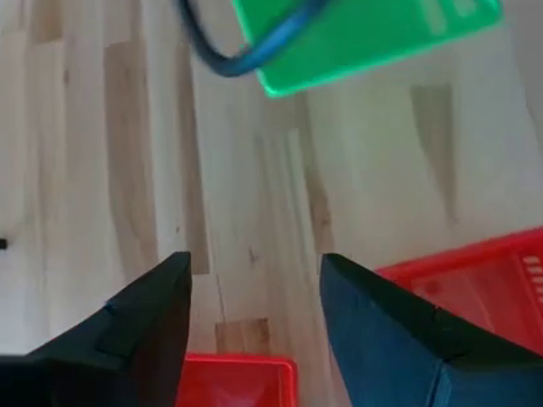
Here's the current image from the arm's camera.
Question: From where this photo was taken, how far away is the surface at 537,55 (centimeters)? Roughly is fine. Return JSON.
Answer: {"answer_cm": 35}

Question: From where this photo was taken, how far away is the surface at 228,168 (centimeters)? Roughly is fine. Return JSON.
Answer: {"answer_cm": 36}

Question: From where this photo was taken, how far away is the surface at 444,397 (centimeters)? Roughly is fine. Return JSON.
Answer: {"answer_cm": 6}

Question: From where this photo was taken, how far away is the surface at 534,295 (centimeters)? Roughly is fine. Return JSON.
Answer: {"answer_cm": 32}

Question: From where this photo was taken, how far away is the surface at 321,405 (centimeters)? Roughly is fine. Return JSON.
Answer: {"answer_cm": 33}

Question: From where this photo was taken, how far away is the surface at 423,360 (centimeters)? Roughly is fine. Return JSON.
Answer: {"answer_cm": 7}

